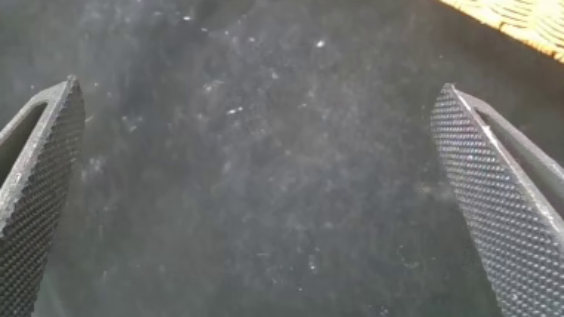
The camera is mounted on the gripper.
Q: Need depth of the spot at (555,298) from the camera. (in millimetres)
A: About 94 millimetres.
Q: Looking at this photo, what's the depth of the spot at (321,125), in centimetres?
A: About 30.3 centimetres.
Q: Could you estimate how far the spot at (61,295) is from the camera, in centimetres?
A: About 30.8 centimetres.
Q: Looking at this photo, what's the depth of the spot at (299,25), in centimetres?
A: About 33.7 centimetres.
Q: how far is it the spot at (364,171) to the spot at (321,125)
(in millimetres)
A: About 40 millimetres.
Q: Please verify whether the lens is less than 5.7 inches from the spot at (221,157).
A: No.
